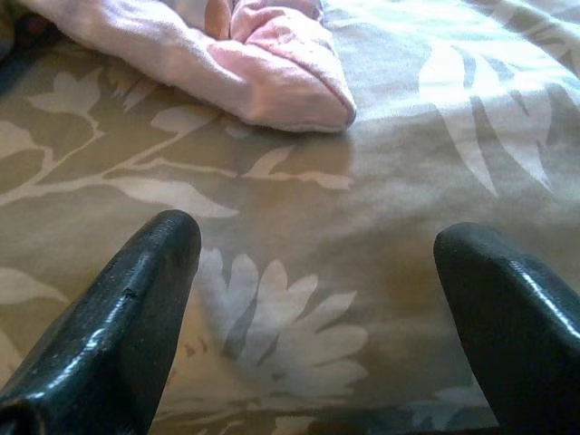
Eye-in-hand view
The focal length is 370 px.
greater camera distance (the pink blanket at pixel x=271, y=82, pixel x=366, y=17): Pixel x=366, y=17
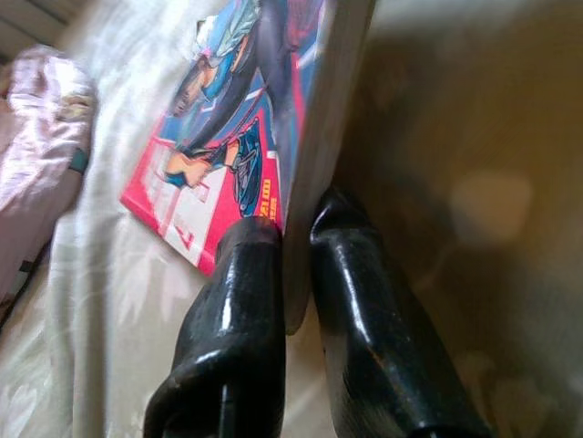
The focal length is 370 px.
greater camera distance (pixel x=63, y=207, the book at pixel x=238, y=119): Pixel x=63, y=207
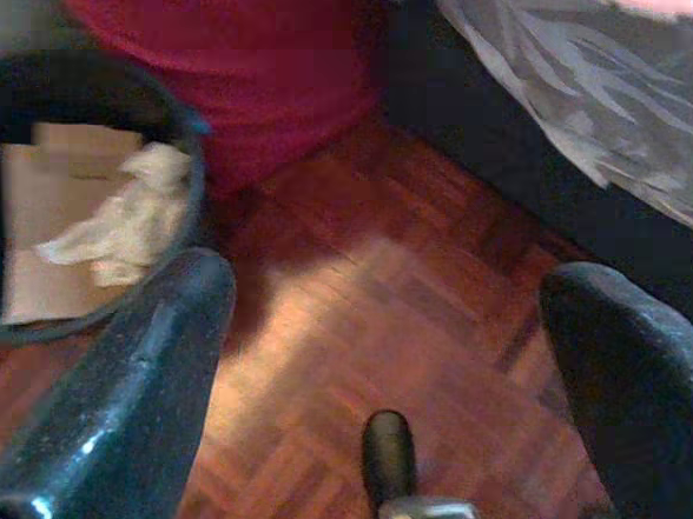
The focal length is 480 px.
greater camera distance (the reddish-brown parquet floor at pixel x=364, y=292, the round black bin at pixel x=191, y=121): The reddish-brown parquet floor
